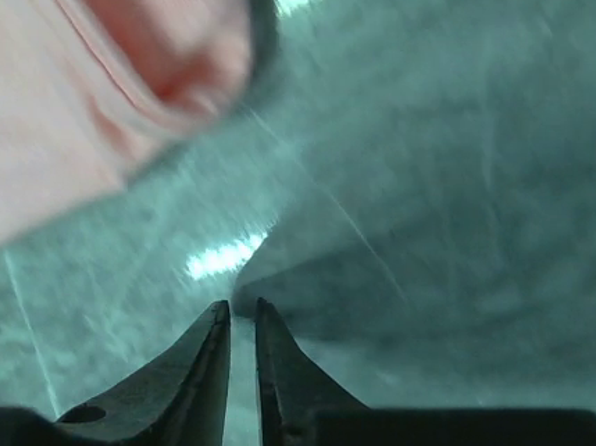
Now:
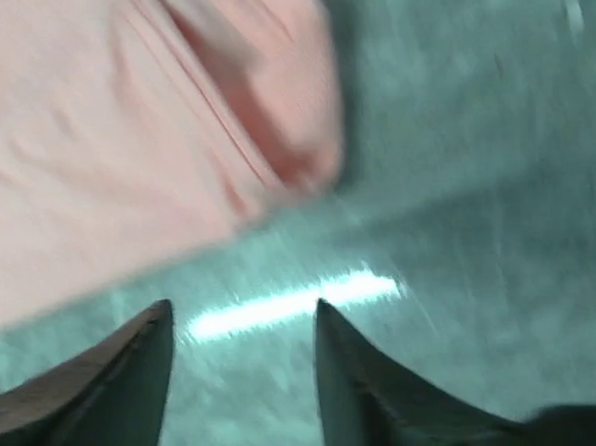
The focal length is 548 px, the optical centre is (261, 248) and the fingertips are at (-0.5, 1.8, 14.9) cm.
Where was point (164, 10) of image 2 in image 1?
out of view
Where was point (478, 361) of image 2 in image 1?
[462, 334]
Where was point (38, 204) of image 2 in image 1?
out of view
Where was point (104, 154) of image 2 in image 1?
out of view
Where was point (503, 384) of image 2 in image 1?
[497, 362]
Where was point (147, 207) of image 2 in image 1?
[15, 146]
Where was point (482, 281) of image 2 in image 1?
[466, 225]
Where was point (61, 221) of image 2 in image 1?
out of view
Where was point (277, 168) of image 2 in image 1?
[157, 86]
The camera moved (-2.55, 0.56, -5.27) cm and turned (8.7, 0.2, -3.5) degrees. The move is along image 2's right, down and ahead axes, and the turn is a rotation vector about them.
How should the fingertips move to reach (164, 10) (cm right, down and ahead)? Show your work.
Same point in image 1: out of view, so can't triangulate
Estimated depth ≈ 18.3 cm
Right of the camera = (x - centre x) × depth / focal length = (164 - 261) × 18.3 / 548 = -3.2 cm
Down from the camera = (y - centre y) × depth / focal length = (10 - 248) × 18.3 / 548 = -7.9 cm
From the fingertips = (right, down, depth) - fingertips = (-3.2, -7.9, 18.3) - (-0.5, 1.8, 14.9) = (-2.7, -9.7, 3.4) cm
Would closing now pinch that exact spot? no
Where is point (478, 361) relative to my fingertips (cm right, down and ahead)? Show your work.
Same point in image 1: (462, 334)
Lens distortion: small
Corrected for the turn = (462, 334) rotated by (-8.7, -0.2, 3.5) degrees = (459, 435)
Disparity in y = 435 - 361 = 74 px
Pixels from centre = 435 - 248 = 187 px
Depth = (focal length × move down - pixels from centre × move ahead) / disparity = (548 × 0.56 - 187 × (-5.27)) / 74 = (306.88 - (-985.49)) / 74 = 1292.37 / 74 = 17.5 cm
Right of the camera = (x - centre x) × depth / focal length = (478 - 261) × 17.5 / 548 = 6.9 cm
Down from the camera = (y - centre y) × depth / focal length = (361 - 248) × 17.5 / 548 = 3.6 cm
From the fingertips = (right, down, depth) - fingertips = (6.9, 3.6, 17.5) - (-0.5, 1.8, 14.9) = (7.4, 1.8, 2.6) cm
Would closing now pinch that exact spot? no
